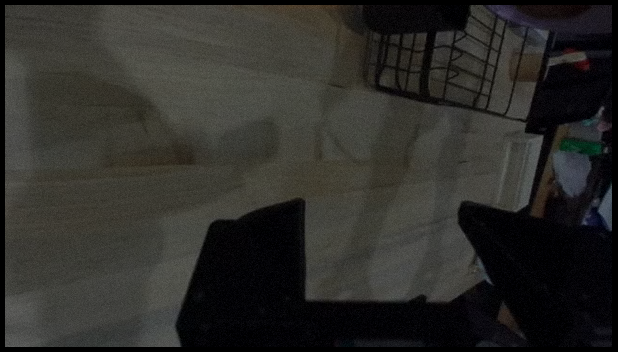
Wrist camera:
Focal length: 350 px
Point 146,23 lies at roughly 265 mm from the camera.
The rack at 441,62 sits 562 mm from the camera.
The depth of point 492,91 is 720 mm.
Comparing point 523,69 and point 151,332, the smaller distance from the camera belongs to point 151,332.
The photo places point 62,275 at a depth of 267 mm.
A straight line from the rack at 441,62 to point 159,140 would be 466 mm long.
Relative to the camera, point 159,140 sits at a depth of 291 mm.
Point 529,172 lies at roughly 830 mm from the camera.
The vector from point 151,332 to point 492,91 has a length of 741 mm.
